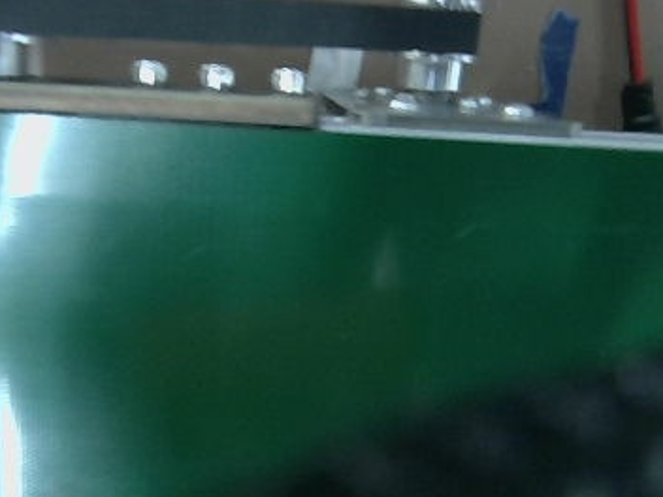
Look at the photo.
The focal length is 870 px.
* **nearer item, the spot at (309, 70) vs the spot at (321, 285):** spot at (321, 285)
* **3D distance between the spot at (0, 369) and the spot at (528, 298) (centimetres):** 11.6
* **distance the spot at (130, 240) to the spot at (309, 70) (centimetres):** 8.7
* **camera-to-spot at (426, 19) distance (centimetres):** 20.4
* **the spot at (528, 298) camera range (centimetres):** 19.5
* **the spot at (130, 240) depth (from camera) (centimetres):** 17.9
